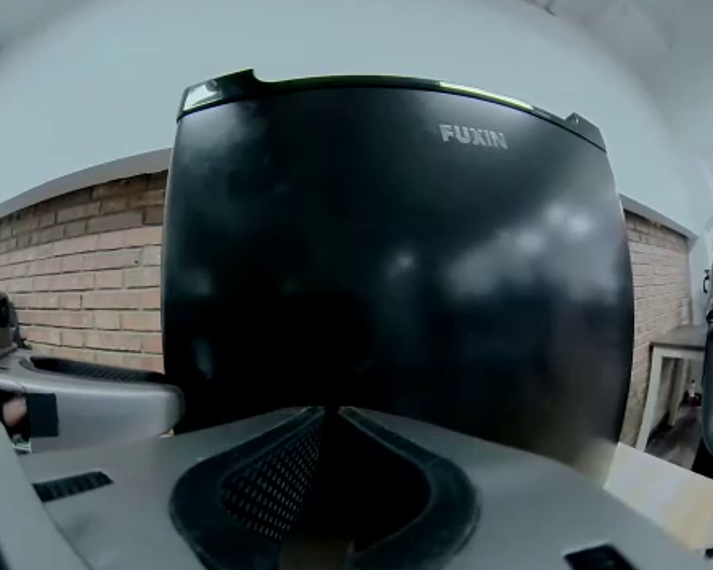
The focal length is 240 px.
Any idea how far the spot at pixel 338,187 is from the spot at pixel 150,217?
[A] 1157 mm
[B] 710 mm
[B]
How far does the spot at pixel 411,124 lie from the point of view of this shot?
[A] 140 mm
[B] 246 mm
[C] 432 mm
[A]
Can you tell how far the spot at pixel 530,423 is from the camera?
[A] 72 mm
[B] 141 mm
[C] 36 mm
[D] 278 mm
[B]
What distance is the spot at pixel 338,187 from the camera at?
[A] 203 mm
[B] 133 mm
[B]
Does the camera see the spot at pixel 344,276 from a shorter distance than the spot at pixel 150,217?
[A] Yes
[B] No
[A]
